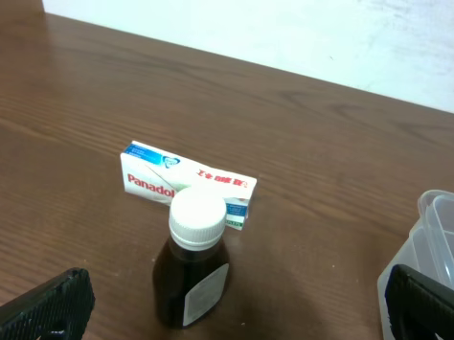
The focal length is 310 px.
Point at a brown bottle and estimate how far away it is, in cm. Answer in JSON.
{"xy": [192, 263], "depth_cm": 17.1}
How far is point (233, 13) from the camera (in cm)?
54.4
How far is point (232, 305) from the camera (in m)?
0.243
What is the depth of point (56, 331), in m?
0.084
